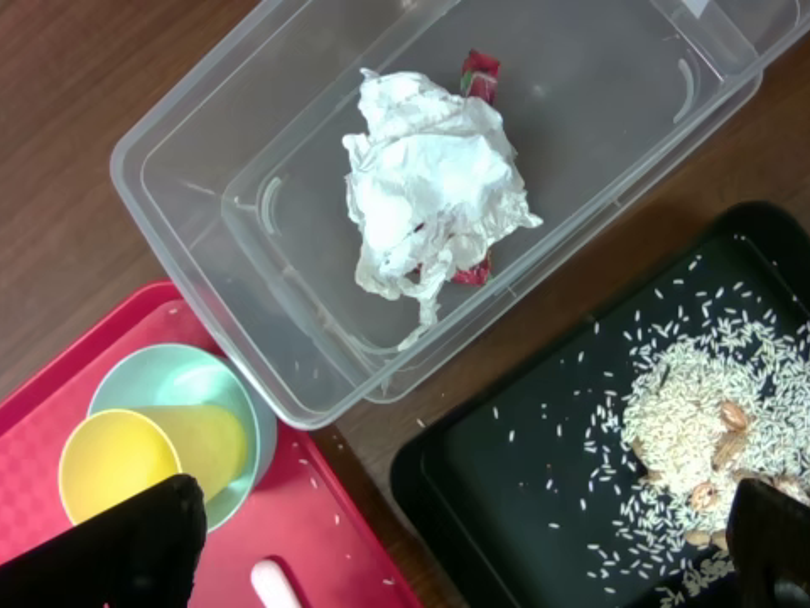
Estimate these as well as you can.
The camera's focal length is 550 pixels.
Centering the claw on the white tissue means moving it 0.019 meters left and 0.005 meters up.
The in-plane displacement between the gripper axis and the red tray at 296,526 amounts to 0.115 meters left and 0.218 meters down.
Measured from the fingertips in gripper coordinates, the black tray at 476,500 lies 0.006 meters right, 0.190 meters down and 0.194 meters forward.
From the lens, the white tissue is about 0.312 meters away.
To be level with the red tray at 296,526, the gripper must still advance 0.198 meters.
